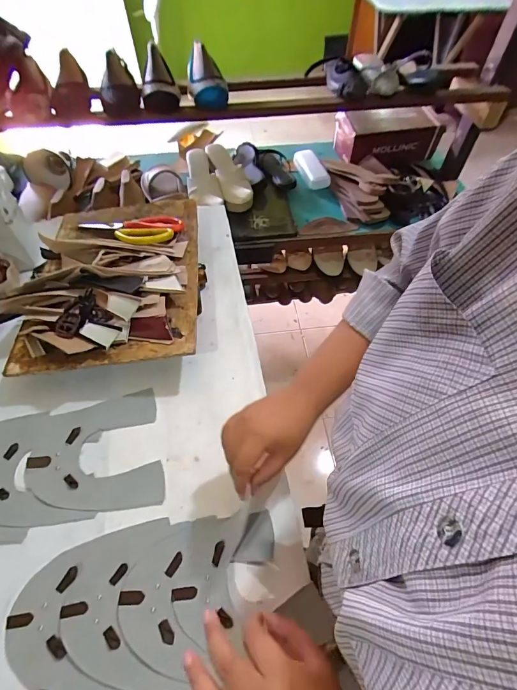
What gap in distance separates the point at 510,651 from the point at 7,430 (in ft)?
1.81

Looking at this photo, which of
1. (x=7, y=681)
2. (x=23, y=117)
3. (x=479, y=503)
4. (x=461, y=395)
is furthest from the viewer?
(x=23, y=117)

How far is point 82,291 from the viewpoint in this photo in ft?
1.71

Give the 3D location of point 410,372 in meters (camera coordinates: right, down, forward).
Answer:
(0.092, 0.016, 0.219)

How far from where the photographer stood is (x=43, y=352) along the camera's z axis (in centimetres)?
49.0

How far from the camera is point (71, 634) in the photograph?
0.36 metres

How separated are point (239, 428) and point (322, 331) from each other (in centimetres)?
121.1

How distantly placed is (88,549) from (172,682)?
0.16 metres

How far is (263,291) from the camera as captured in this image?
129.2 cm

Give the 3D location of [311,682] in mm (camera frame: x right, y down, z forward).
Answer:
(38, 240, 258)

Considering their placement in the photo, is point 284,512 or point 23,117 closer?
point 284,512

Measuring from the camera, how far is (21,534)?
0.42 meters

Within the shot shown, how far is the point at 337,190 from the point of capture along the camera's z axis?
102.5 centimetres

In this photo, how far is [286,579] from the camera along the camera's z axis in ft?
1.28

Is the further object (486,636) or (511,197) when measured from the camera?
(511,197)

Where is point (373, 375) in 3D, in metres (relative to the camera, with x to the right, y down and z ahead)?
(0.082, 0.022, 0.260)

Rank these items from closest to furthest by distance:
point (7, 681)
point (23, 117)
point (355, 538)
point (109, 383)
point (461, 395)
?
1. point (461, 395)
2. point (355, 538)
3. point (7, 681)
4. point (109, 383)
5. point (23, 117)

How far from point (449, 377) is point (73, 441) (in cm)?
45.9

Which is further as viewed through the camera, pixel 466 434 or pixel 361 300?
pixel 361 300

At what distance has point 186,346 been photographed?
0.49 m

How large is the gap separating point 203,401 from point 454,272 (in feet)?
1.23

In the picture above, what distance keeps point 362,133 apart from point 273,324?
2.519ft

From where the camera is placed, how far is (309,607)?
14.86 inches
